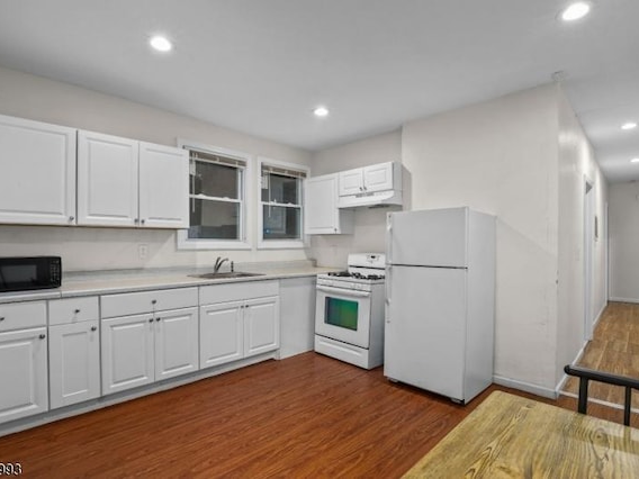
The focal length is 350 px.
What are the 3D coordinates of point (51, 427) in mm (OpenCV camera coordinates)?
(-1844, 1295, 2432)

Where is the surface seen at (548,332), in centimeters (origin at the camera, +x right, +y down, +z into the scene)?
(189, 76, 290)

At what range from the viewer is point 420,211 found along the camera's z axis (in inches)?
119

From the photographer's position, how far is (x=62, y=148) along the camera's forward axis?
2.73 meters

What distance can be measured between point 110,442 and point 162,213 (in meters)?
1.86

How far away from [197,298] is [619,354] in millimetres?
4709

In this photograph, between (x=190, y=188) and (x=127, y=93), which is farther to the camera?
(x=190, y=188)

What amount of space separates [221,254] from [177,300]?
3.66ft

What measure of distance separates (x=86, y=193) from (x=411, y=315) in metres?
2.88

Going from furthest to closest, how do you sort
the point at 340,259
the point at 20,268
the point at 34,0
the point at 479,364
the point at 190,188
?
1. the point at 340,259
2. the point at 190,188
3. the point at 479,364
4. the point at 20,268
5. the point at 34,0

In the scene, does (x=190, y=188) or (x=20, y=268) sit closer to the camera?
(x=20, y=268)

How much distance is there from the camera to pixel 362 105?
3.47 meters

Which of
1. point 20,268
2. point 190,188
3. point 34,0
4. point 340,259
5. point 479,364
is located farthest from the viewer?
point 340,259

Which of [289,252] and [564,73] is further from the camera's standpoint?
[289,252]

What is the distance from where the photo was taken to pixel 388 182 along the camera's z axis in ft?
12.7

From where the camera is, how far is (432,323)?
295cm

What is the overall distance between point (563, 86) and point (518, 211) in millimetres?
1104

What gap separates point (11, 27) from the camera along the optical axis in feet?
7.33

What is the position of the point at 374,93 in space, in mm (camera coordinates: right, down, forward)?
(496, -1324, 3203)

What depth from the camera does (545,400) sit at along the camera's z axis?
286 cm

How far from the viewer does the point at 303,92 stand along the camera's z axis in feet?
10.5

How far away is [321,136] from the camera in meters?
4.49

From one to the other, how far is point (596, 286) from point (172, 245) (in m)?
6.15
